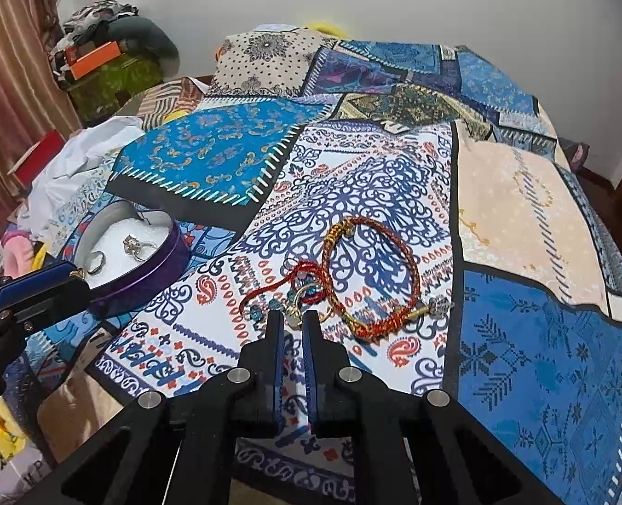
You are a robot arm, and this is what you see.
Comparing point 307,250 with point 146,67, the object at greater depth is point 146,67.
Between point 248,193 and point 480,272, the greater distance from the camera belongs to point 248,193.
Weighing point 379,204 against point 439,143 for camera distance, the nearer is point 379,204.
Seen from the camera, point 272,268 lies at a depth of fifteen centimetres.
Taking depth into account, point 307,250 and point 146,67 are one hundred seventy-six centimetres apart.
